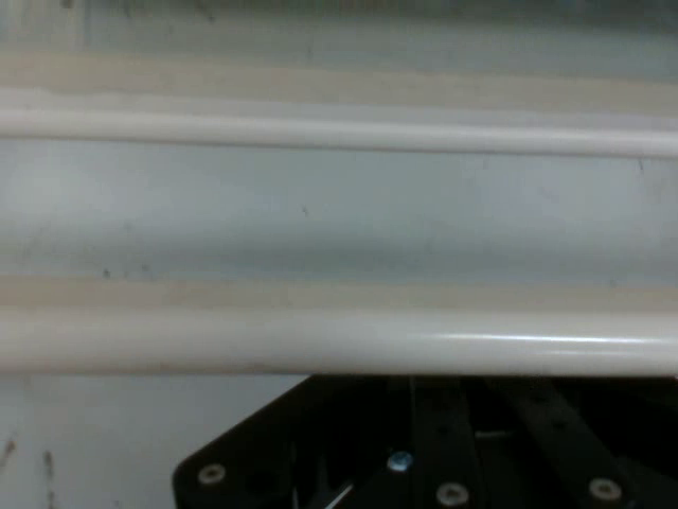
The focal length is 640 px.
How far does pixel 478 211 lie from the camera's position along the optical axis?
0.297 metres

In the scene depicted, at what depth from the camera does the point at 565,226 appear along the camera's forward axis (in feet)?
0.984

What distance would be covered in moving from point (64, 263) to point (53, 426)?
6.7cm

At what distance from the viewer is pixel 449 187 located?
11.72 inches

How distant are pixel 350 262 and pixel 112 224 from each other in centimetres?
10.4

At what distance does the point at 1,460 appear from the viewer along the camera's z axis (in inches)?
9.64

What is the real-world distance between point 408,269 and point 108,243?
0.130 meters

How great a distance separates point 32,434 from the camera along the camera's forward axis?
248 millimetres

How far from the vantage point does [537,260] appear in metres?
0.295

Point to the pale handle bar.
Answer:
(339,344)

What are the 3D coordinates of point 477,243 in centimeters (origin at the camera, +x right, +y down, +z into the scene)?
(6.3, -0.5, 29.3)

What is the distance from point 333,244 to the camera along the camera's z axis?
0.285 meters

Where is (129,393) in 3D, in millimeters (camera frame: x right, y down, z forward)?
(-83, 56, 255)

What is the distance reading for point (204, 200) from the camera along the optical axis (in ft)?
0.930

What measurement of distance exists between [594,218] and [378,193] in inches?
4.04
